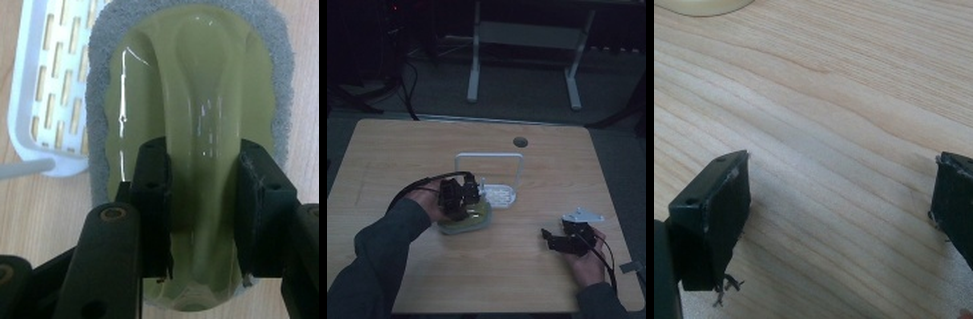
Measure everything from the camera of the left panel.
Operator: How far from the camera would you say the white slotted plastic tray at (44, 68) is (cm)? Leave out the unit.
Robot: 19.8
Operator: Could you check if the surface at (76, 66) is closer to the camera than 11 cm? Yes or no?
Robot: no
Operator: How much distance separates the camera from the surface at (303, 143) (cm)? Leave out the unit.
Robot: 17.9
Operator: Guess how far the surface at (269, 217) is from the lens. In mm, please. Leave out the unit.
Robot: 76
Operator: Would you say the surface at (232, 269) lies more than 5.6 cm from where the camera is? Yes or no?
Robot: yes
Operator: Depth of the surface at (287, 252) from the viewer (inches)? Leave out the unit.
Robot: 3.0
